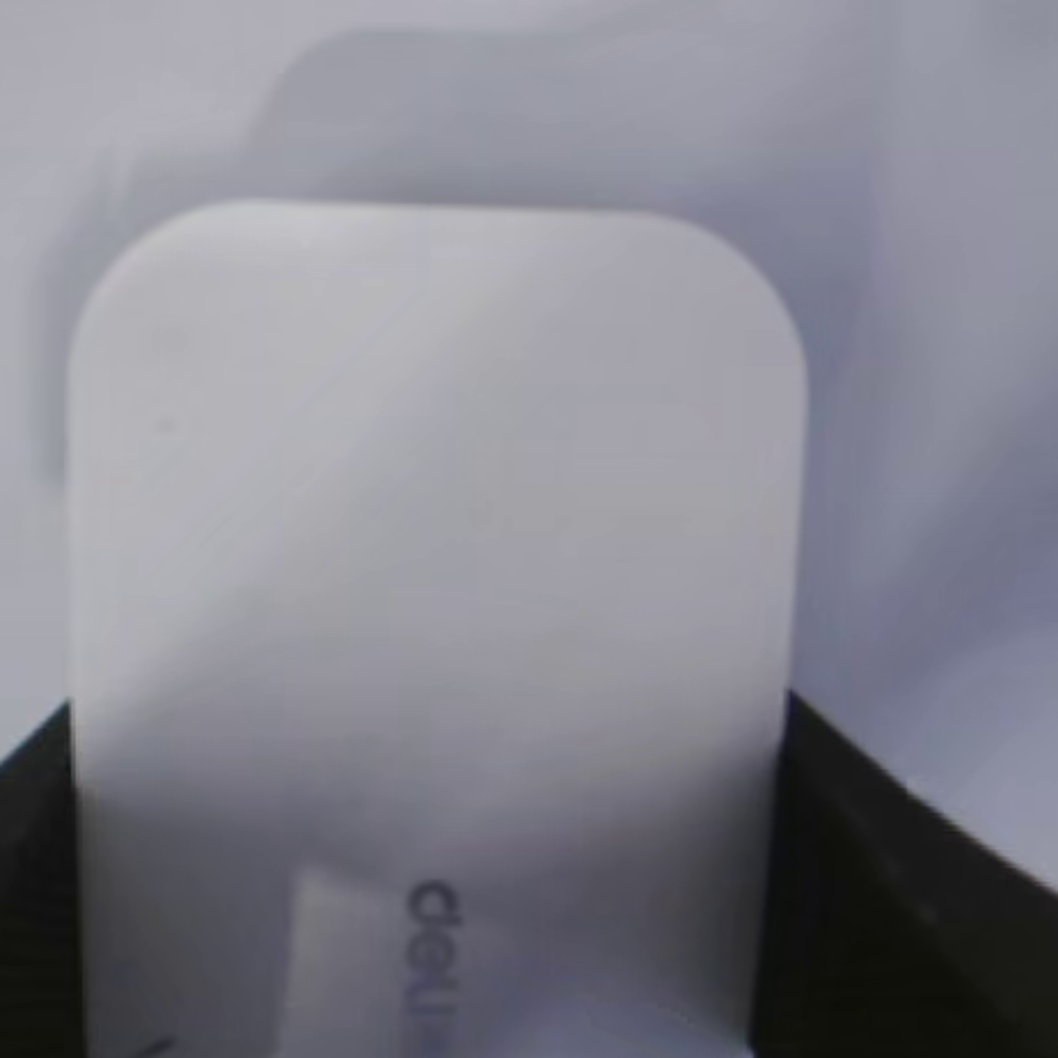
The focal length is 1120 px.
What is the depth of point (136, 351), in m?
0.091
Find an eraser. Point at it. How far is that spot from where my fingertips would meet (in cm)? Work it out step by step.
Where the fingertips would meet: pixel (425, 743), depth ≈ 12.1 cm
Eraser: pixel (431, 665), depth ≈ 9.5 cm
Forward = object depth - fingertip depth = 9.5 - 12.1 = -2.6 cm
Right of the fingertips ≈ 0.1 cm
Down from the fingertips ≈ -1.2 cm
Total distance = √(forward² + right² + down²) = √((-2.6)² + 0.1² + (-1.2)²) = 2.9 cm
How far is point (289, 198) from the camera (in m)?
0.123
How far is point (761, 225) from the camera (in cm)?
12.7
